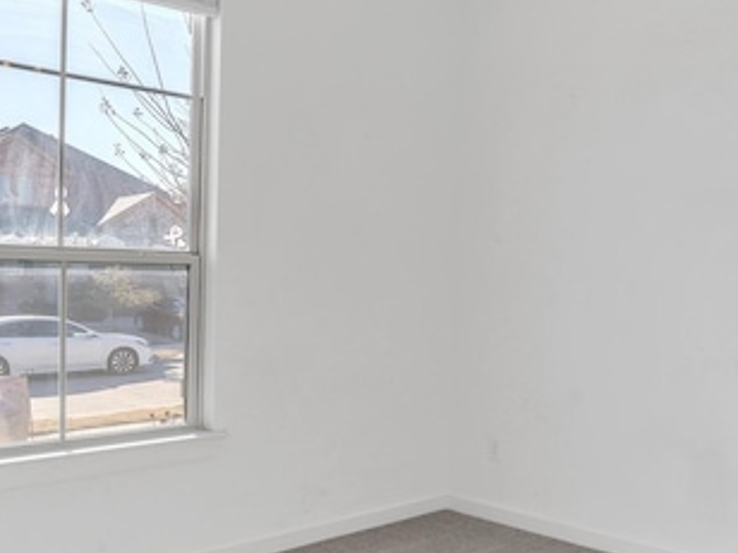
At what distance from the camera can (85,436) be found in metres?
3.51

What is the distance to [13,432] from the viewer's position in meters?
3.35

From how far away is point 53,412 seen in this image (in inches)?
135

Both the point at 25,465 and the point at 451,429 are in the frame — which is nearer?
the point at 25,465

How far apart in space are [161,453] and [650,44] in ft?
8.61

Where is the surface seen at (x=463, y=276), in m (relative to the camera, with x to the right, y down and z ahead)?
(0.50, 0.00, 4.51)

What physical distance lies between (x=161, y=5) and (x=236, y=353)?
142 centimetres

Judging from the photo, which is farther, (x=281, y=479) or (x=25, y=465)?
(x=281, y=479)

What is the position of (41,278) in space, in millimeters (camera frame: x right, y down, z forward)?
(-1157, 8, 3383)

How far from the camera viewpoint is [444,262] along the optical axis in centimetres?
454

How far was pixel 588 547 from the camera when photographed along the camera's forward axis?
12.6 ft

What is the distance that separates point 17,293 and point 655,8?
2.75m

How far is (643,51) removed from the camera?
364 centimetres

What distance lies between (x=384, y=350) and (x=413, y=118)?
1161mm

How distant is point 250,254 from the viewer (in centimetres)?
380

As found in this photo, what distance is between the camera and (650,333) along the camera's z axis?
3617 mm

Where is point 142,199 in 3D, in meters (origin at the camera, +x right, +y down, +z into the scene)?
(-0.87, -0.30, 3.64)

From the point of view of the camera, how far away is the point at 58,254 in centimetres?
340

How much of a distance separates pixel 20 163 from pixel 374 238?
155 centimetres

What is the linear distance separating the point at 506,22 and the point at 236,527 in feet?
8.78
